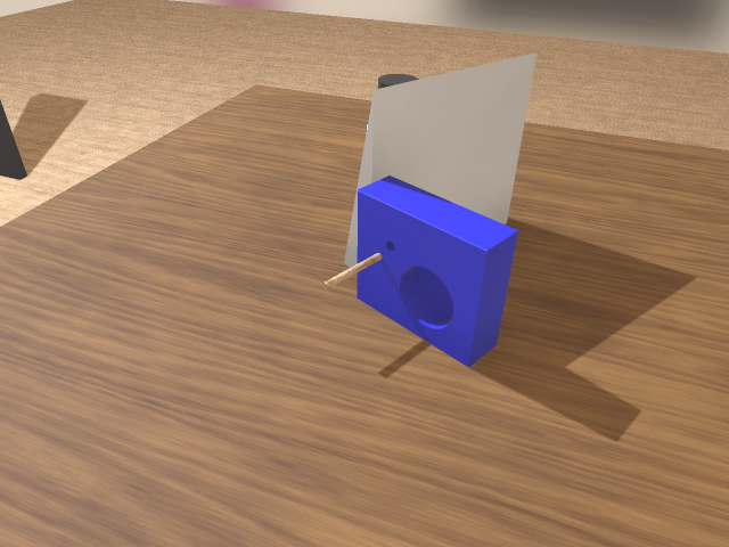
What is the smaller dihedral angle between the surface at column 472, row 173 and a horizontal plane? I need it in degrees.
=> About 90°
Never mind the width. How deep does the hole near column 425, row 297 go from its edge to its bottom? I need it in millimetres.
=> About 18 millimeters
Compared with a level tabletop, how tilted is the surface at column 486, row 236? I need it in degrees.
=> About 0°
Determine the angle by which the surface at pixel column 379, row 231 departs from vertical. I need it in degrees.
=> About 0°
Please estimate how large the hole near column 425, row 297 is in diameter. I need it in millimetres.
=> About 42 millimeters
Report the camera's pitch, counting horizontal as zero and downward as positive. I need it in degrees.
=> About 35°
